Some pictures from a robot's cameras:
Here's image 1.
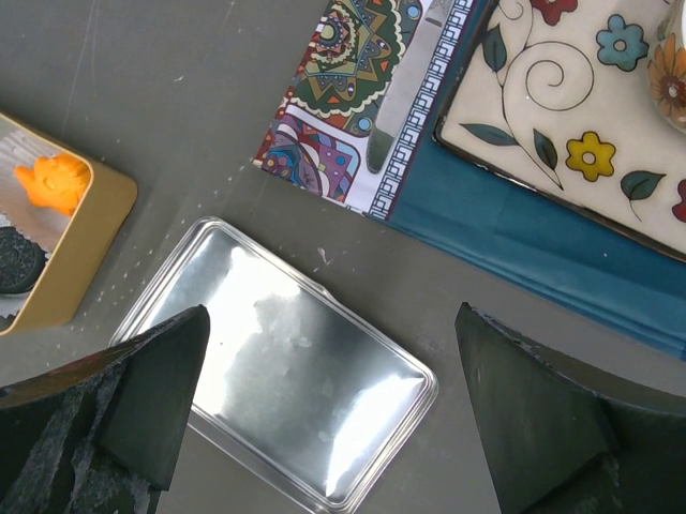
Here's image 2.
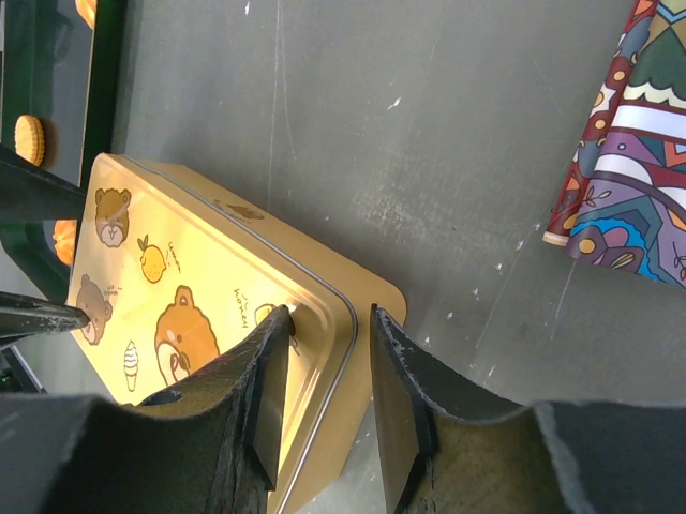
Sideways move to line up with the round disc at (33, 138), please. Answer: 28.1 cm left.
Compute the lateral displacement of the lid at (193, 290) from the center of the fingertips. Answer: 6.1 cm left.
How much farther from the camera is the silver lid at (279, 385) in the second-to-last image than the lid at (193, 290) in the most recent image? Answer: 9.9 cm.
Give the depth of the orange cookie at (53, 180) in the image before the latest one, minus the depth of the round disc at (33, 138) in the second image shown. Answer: -12.9 cm.
